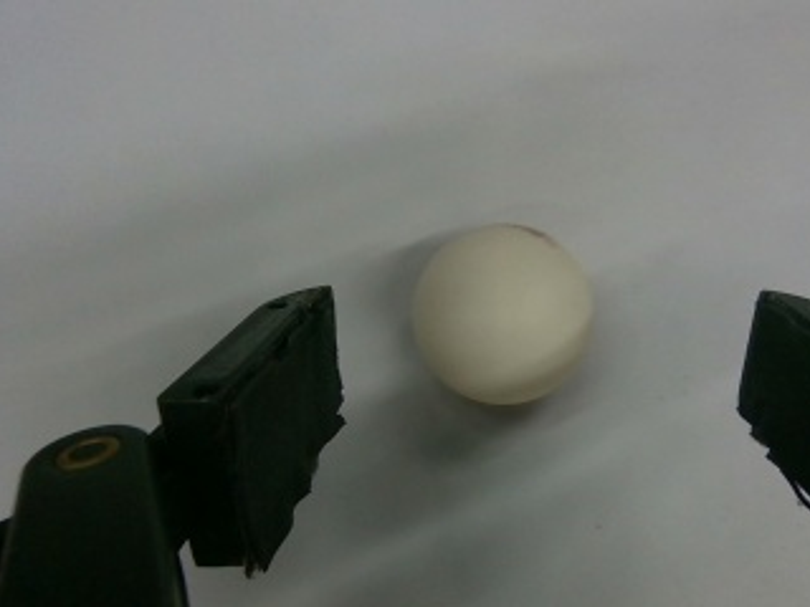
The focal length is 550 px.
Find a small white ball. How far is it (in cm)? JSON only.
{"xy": [502, 312], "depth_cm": 10.6}
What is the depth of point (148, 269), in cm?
13.4
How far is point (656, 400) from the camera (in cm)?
14.3
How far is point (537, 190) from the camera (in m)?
0.153
